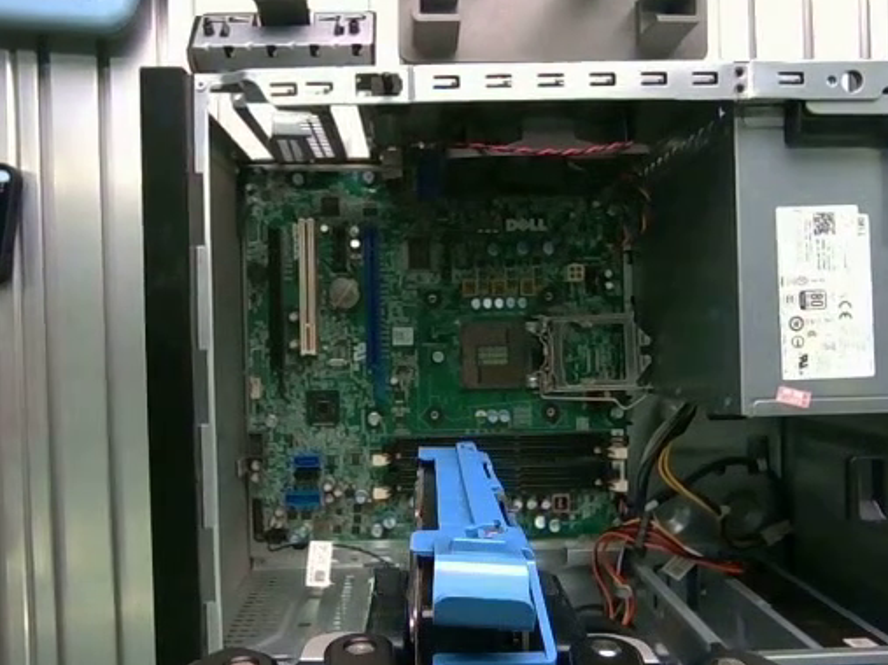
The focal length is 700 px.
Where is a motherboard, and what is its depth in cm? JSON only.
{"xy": [414, 319], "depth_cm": 44.8}
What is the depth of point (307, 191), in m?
0.445
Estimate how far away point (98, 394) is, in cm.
46.0
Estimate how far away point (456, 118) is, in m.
0.307
